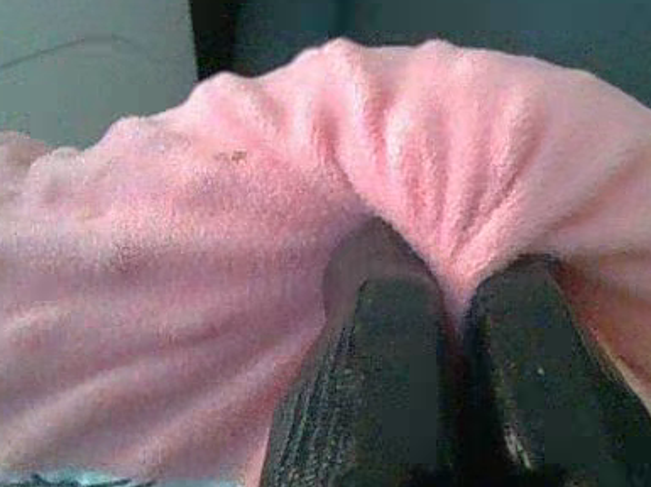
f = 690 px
camera to the spot at pixel <565, 156> distance pls
I need it in centimetres. Use a full sentence. Seen from the camera, the spot at pixel <565, 156> lies at a depth of 9 cm.
camera to the spot at pixel <78, 320> distance pls
I need it in centimetres. Use a full sentence. Seen from the camera, the spot at pixel <78, 320> lies at a depth of 11 cm.
camera to the spot at pixel <597, 411> distance pls
I need it in centimetres. Use a full sentence. Seen from the camera, the spot at pixel <597, 411> lies at a depth of 6 cm.
